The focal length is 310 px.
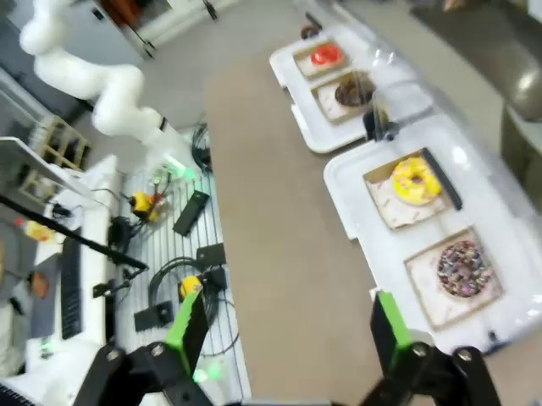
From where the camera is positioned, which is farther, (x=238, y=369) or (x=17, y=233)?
(x=17, y=233)

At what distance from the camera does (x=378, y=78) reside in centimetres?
51.7

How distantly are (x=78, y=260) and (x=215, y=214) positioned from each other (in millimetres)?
564

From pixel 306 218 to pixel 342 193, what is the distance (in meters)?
0.09

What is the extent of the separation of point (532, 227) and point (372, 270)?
305 mm

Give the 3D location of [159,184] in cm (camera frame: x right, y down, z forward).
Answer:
(-39.4, -8.5, 99.4)

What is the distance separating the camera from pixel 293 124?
73.5cm

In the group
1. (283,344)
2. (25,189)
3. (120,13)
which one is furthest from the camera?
(120,13)

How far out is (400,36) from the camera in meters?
1.80

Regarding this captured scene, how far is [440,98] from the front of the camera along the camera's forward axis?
54.6cm

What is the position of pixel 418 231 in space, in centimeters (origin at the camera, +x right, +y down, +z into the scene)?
(25.1, 3.8, 49.9)

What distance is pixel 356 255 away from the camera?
0.53 m

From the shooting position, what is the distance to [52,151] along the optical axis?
2242 mm

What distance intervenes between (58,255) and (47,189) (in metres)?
1.78

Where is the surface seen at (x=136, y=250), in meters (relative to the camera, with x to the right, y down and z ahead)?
(-0.472, 0.140, 0.968)

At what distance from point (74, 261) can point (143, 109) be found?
23.85 inches

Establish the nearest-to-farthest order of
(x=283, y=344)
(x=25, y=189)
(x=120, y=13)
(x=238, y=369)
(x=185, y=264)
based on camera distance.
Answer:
(x=283, y=344) → (x=238, y=369) → (x=185, y=264) → (x=25, y=189) → (x=120, y=13)

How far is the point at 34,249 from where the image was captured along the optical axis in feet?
7.42

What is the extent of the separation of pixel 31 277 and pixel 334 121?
4.818ft

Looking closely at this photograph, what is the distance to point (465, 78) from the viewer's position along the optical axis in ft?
4.69

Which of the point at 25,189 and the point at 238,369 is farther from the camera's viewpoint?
the point at 25,189

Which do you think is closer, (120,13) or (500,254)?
(500,254)

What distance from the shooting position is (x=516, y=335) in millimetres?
346
